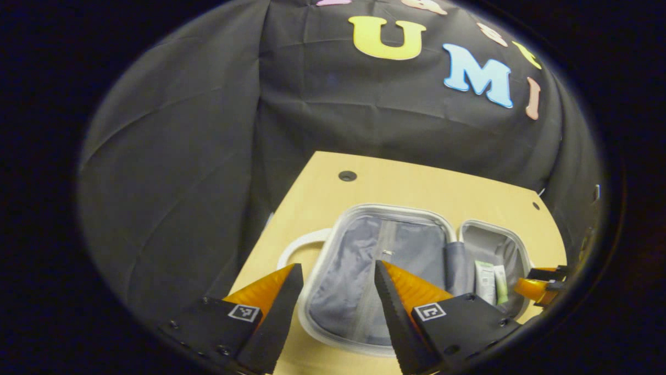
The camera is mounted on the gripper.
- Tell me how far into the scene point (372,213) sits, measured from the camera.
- ~0.340 metres
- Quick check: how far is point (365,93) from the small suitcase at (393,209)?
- ~0.694 metres
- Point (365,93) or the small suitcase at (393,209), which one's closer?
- the small suitcase at (393,209)
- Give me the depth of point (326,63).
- ~0.675 metres
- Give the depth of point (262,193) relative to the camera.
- ~1.223 metres
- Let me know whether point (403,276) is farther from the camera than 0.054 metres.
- yes
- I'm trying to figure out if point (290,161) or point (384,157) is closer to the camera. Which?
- point (384,157)
